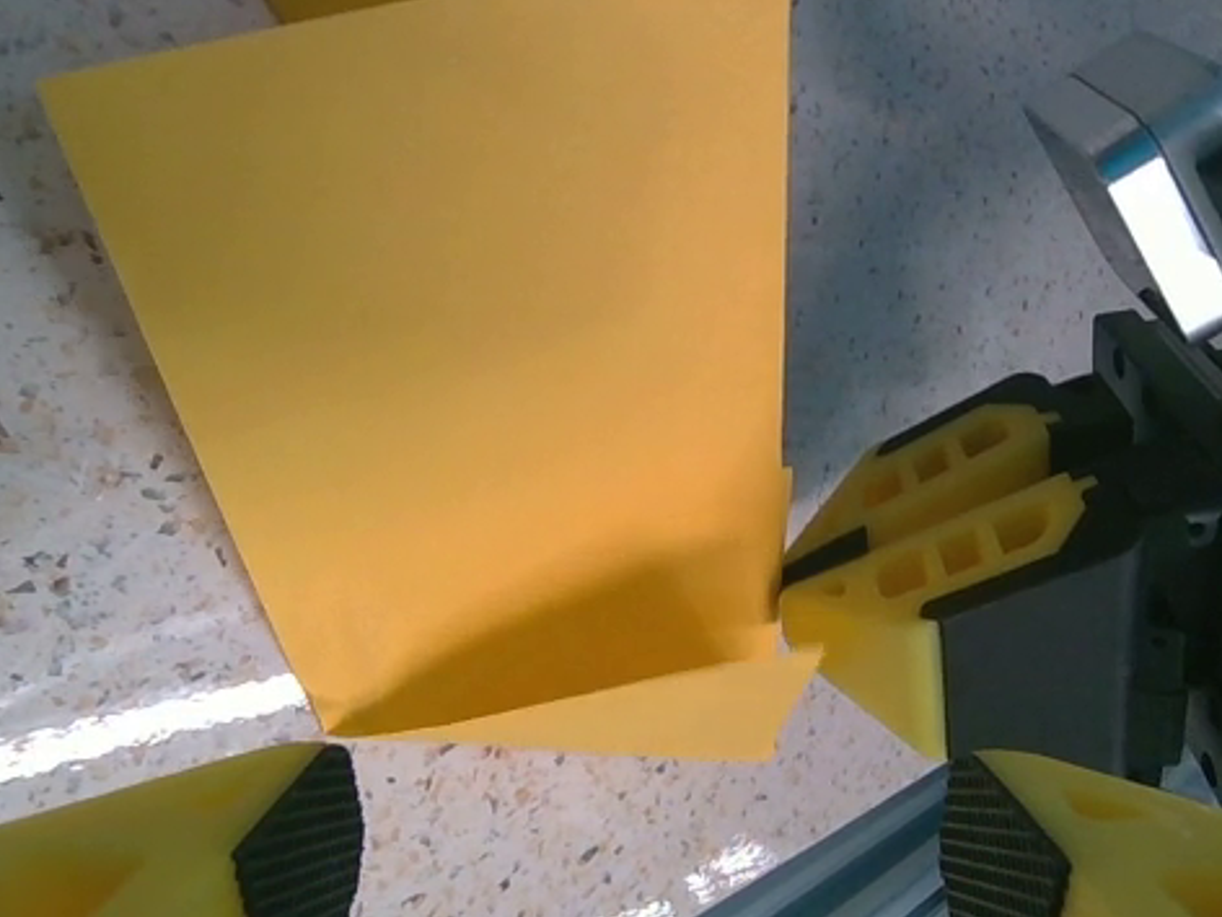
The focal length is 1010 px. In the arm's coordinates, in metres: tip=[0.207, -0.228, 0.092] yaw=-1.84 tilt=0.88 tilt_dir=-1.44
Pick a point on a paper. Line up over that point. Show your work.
Paper: at (444, 231)
Where the gripper would land: (231, 592)
Error right in the picture ~ 0.018 m
Error up in the picture ~ 0.053 m
Picture right, in the arm's axes = (cos(yaw), sin(yaw)) = (cos(-1.84), sin(-1.84)) = (-0.266, -0.964)
Picture up, in the arm's axes = (-sin(yaw), cos(yaw)) = (0.964, -0.266)
Move = error right * picture right + error up * picture up = 0.018 * (-0.266, -0.964) + 0.053 * (0.964, -0.266) = (0.046, -0.031) m
New position = tip + move = (0.207, -0.228) + (0.046, -0.031) = (0.253, -0.259) m
Distance to move = sqrt(0.046**2 + (-0.031)**2) = 0.055 m
Lined up before the move (within 0.02 m)? 0.055 >= 0.02, so no
